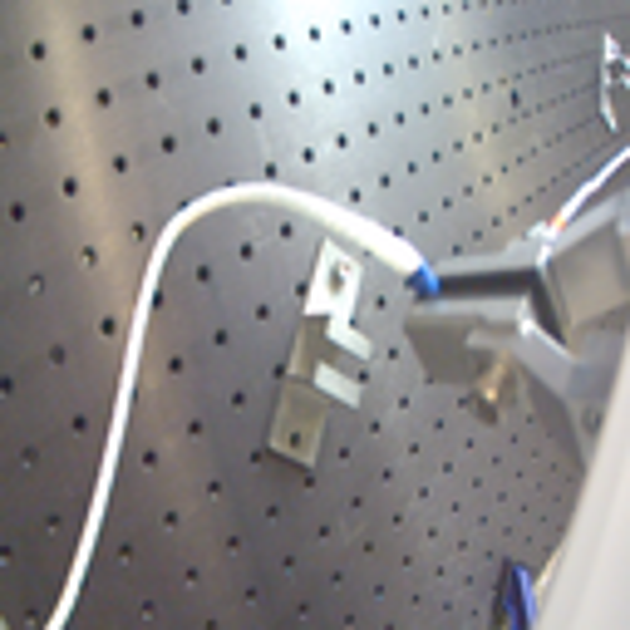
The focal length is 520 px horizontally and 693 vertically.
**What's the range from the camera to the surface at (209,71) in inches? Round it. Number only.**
9

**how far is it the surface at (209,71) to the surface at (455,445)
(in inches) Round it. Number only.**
9

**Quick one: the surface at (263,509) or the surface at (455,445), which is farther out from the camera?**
surface at (455,445)

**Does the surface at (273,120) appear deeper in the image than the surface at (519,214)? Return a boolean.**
False

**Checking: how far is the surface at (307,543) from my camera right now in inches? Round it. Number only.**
10

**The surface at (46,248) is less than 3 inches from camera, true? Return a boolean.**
False

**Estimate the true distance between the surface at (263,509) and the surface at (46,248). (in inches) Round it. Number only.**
5

